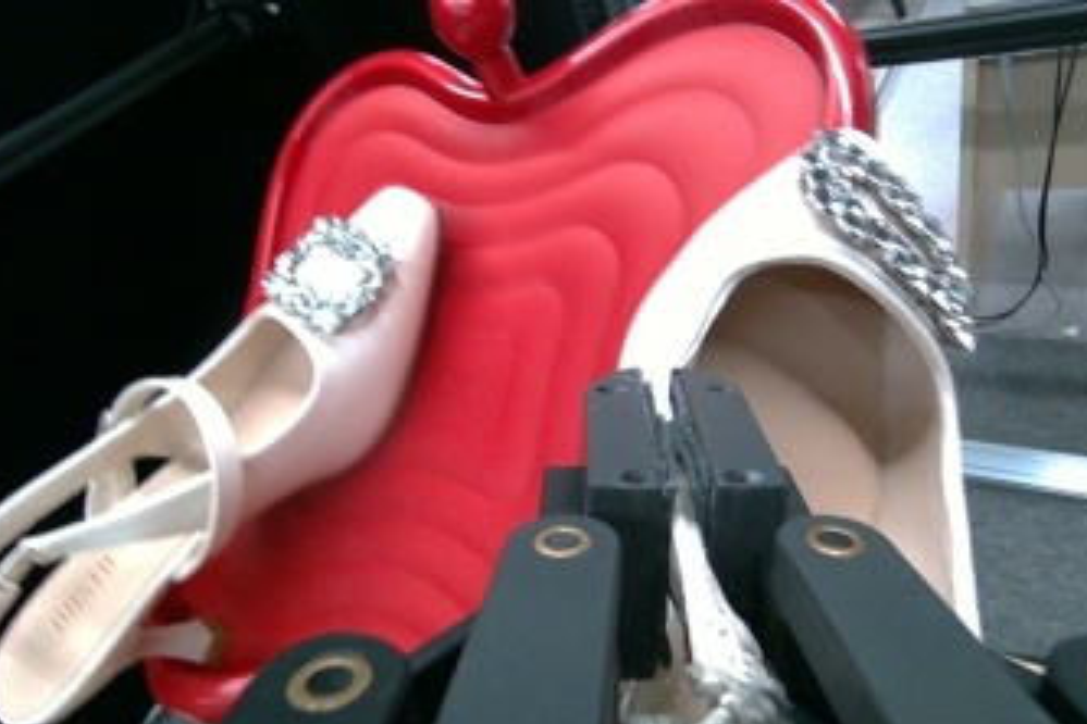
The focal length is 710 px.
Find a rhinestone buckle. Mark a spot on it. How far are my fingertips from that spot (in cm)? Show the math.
Where the fingertips would meet: pixel (654, 445), depth ≈ 11.2 cm
Rhinestone buckle: pixel (324, 282), depth ≈ 26.0 cm
Ahead = object depth - fingertip depth = 26.0 - 11.2 = 14.8 cm
Right of the fingertips ≈ -10.9 cm
Down from the fingertips ≈ -4.9 cm
Total distance = √(ahead² + right² + down²) = √(14.8² + (-10.9)² + (-4.9)²) = 19.0 cm
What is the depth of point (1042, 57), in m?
1.095
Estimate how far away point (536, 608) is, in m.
0.064
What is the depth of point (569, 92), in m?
0.273
